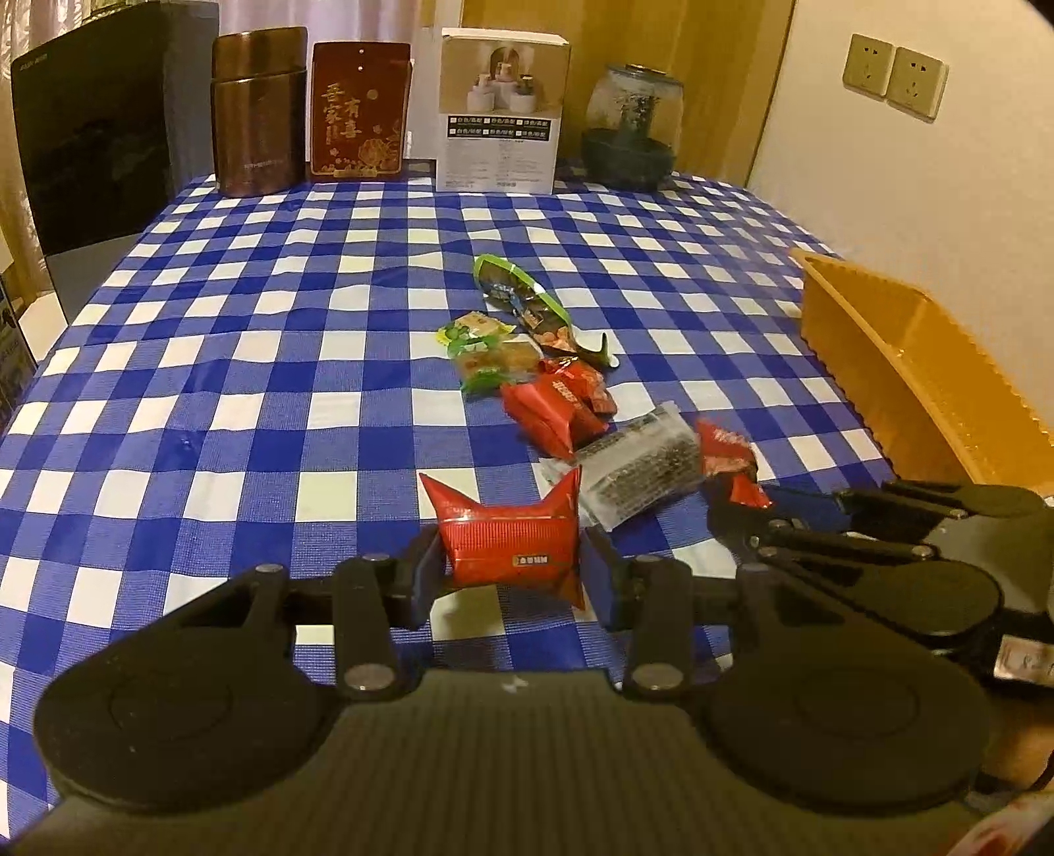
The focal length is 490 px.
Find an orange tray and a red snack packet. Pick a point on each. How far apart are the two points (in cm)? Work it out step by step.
Orange tray: pixel (935, 441), depth: about 20.9 cm
Red snack packet: pixel (551, 414), depth: about 22.2 cm
Difference across the image: about 23.2 cm
Depth difference = 22.2 - 20.9 = 1.3 cm
Distance = sqrt(difference across the image^2 + depth difference^2) = sqrt(23.2^2 + 1.3^2) = 23.2 cm
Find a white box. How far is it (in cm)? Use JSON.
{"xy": [502, 81], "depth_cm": 42.2}
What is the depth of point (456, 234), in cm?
42.2
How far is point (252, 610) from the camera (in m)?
0.07
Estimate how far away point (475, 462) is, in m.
0.23
